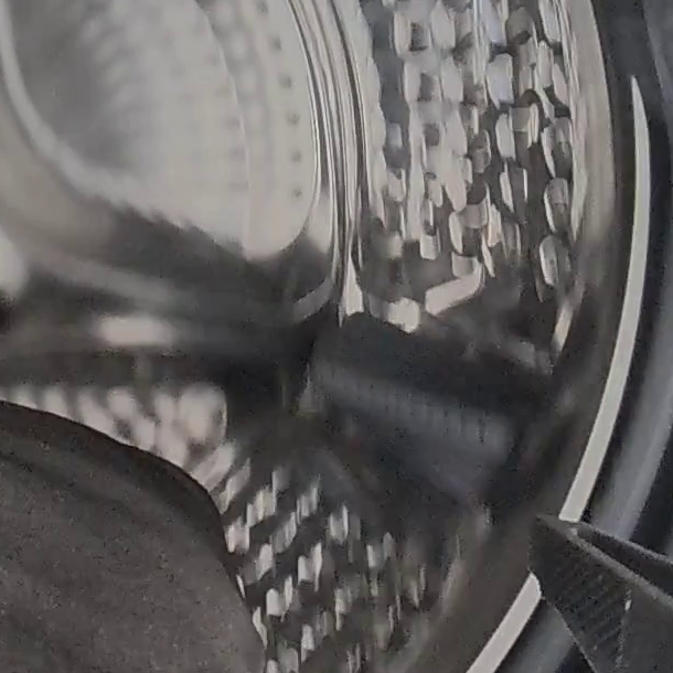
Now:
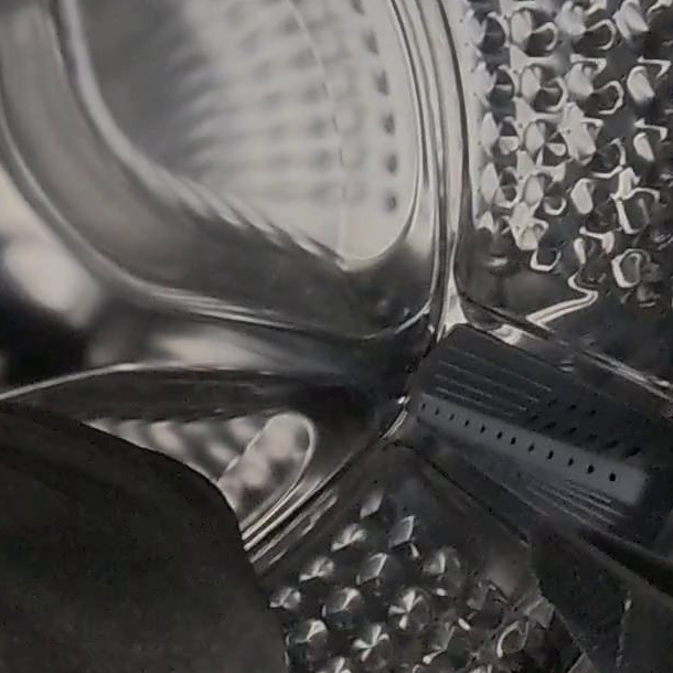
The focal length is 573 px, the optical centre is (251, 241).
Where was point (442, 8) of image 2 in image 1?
[338, 16]
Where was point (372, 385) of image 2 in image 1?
[279, 362]
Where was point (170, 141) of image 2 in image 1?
[94, 134]
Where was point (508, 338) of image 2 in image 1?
[405, 325]
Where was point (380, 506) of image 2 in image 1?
[289, 474]
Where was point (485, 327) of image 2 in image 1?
[383, 314]
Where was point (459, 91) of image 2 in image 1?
[354, 92]
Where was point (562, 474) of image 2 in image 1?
[445, 440]
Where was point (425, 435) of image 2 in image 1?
[330, 408]
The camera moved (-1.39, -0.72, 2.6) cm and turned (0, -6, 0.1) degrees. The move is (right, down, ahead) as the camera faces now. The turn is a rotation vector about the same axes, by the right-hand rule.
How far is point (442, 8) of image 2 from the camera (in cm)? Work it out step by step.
In image 1: (338, 16)
Lens distortion: too large to triangulate
Estimated depth ~ 24.7 cm
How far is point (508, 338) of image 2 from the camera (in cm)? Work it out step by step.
In image 1: (405, 325)
Lens distortion: too large to triangulate
Estimated depth ~ 27.3 cm
